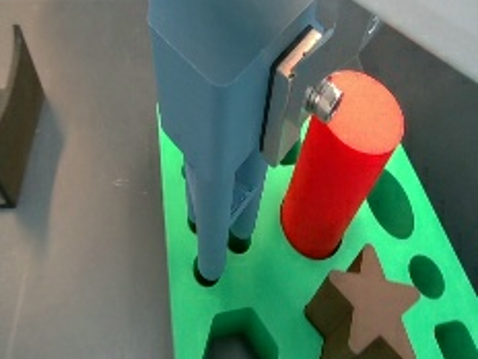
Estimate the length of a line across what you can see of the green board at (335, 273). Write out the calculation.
Real size ≈ 23.1 cm
Edges: (169, 273), (464, 273)
Size in the image = 464 - 169 = 295 px
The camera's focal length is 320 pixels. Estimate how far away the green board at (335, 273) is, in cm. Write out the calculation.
Distance from the camera = focal length · real size / size in the image = 320 · 23.1 / 295 = 25.1 cm
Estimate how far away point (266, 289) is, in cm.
23.9
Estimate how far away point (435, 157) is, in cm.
32.1
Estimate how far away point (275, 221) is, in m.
0.27
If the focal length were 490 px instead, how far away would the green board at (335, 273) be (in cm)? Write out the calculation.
Distance from the camera = focal length · real size / size in the image = 490 · 23.1 / 295 = 38.4 cm
